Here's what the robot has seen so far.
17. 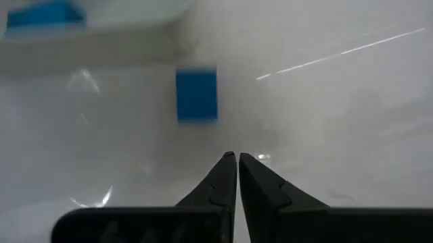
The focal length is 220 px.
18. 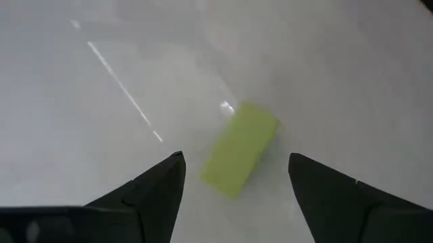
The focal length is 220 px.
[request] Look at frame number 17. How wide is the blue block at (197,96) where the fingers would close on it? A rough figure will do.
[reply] 1 inch.
